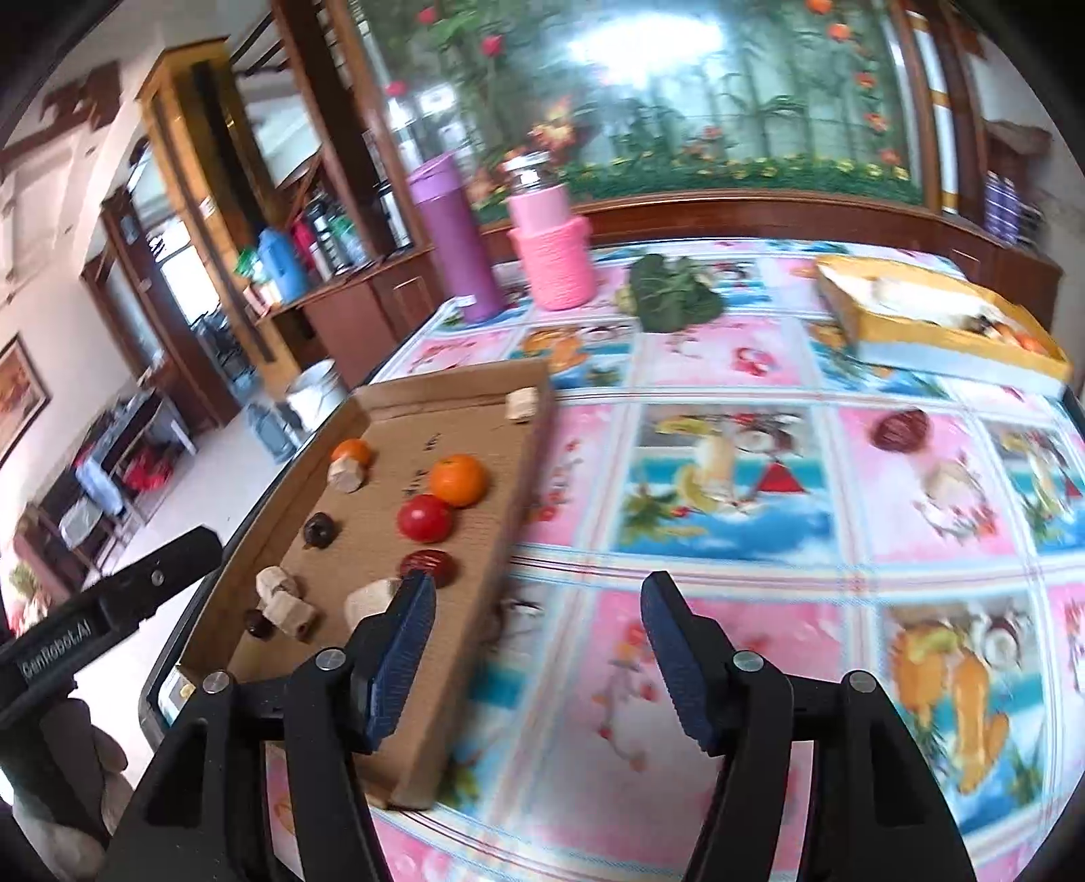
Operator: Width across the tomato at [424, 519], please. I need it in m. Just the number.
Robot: 0.03
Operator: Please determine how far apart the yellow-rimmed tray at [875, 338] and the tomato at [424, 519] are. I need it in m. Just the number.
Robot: 0.36
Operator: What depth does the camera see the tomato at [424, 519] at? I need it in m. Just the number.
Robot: 0.24
